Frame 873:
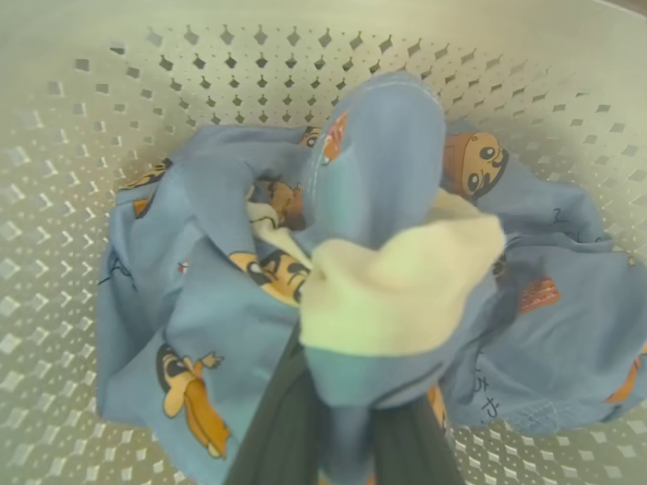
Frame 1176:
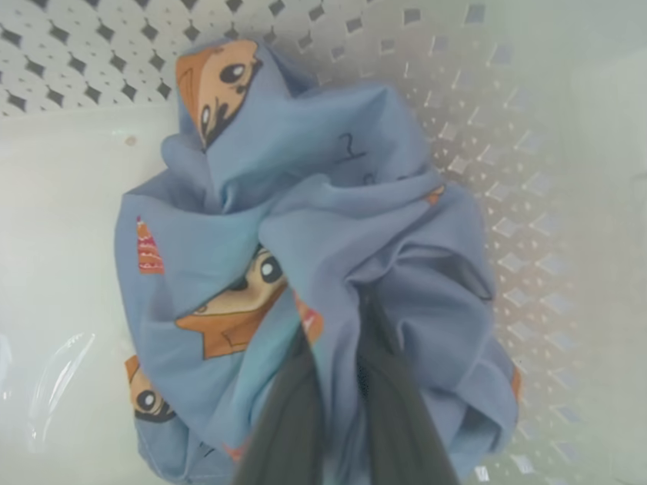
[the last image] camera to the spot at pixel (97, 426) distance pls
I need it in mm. 164 millimetres
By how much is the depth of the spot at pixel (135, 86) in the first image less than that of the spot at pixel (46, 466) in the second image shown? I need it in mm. 23 millimetres
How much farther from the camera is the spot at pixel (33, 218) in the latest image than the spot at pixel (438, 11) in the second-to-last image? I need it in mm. 31 millimetres
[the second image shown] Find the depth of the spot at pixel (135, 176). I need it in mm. 159 millimetres
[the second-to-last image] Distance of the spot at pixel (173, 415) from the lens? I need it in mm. 139 millimetres
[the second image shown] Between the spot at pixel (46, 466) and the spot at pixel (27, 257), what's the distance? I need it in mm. 85 millimetres
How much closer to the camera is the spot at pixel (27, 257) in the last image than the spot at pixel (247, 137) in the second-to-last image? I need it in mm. 30 millimetres
